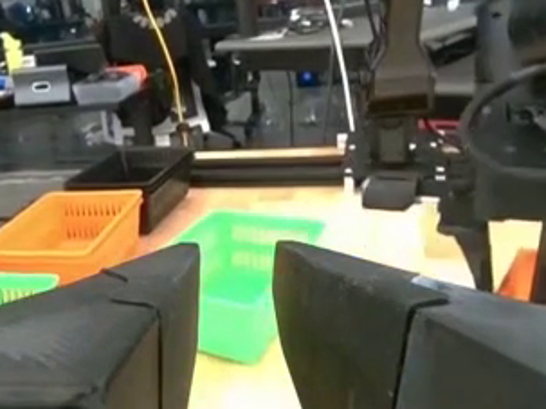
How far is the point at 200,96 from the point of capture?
3.03m

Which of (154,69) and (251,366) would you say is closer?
(251,366)

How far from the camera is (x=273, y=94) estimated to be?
324.8cm

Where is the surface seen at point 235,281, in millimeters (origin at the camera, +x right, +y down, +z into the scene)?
(-38, 73, 563)

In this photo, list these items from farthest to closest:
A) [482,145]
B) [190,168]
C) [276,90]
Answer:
[276,90] > [190,168] > [482,145]

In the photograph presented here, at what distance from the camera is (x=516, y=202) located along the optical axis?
0.34 meters

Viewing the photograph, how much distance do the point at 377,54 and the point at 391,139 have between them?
11.6cm

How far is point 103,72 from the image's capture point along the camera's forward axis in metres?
2.08

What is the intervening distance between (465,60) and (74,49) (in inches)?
57.13

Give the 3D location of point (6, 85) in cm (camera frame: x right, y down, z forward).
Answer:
(-105.1, -46.8, 215.0)

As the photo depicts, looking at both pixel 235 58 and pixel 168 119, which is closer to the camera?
pixel 235 58

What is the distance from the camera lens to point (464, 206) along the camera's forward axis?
15.57 inches

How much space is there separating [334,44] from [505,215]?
2.996 ft

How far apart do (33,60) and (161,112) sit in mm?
696

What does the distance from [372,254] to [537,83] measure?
0.31 metres

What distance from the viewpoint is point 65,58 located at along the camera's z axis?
6.650ft

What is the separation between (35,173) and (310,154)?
9.901ft

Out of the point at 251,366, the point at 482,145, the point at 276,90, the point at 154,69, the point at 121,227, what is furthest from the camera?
the point at 276,90

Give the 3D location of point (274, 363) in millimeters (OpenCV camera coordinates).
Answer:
(-1, 117, 446)

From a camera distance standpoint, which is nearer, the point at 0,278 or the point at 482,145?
the point at 482,145

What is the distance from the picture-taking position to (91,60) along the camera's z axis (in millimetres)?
2073

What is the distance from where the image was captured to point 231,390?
41.8cm

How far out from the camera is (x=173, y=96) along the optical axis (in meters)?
2.62
